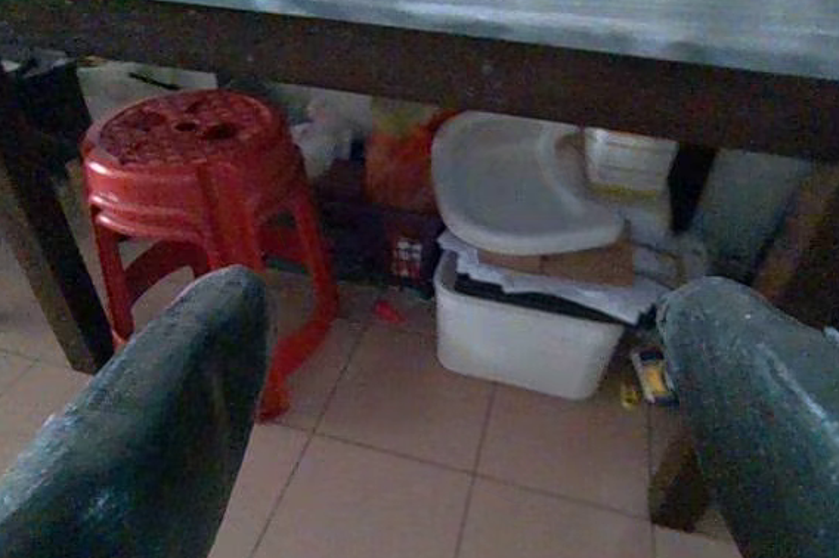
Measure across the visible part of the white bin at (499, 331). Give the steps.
Physical span ≈ 30.1 cm
Edges: (437, 305), (600, 375)
Span in the image = √((600 - 437)² + (375 - 305)²) = 177 px
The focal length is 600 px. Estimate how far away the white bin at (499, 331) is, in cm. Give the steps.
Depth = focal length × physical span / span in the image = 600 × 30.1 / 177 = 102.0 cm
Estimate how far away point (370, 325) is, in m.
1.198
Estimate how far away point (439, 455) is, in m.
0.972
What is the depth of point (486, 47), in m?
0.506
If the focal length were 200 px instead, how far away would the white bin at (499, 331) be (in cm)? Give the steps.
Depth = focal length × physical span / span in the image = 200 × 30.1 / 177 = 34.0 cm
